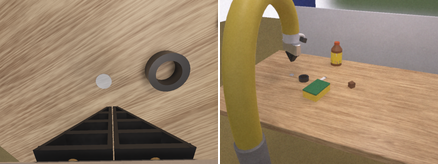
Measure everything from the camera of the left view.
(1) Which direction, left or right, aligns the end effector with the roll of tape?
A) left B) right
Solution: B
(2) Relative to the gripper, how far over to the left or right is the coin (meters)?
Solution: 0.011 metres left
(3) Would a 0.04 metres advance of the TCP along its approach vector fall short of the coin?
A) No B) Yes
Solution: B
